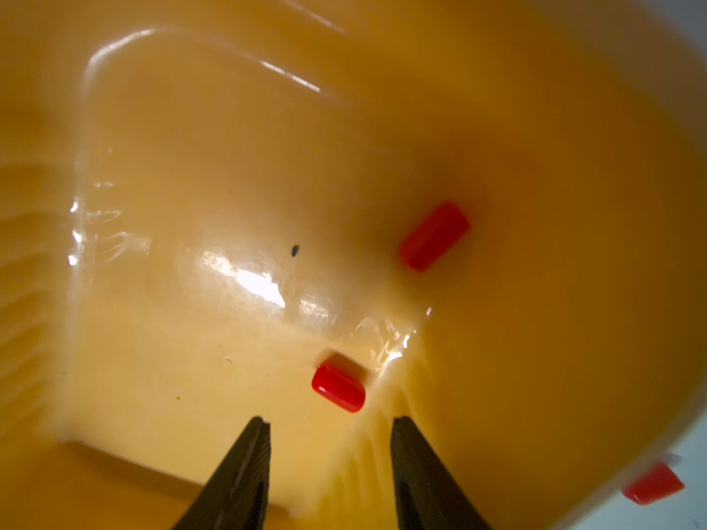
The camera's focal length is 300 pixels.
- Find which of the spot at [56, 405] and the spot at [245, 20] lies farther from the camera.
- the spot at [56, 405]
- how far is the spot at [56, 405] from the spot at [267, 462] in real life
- 116 mm
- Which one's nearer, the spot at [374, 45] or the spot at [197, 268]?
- the spot at [374, 45]
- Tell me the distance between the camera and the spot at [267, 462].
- 97 mm
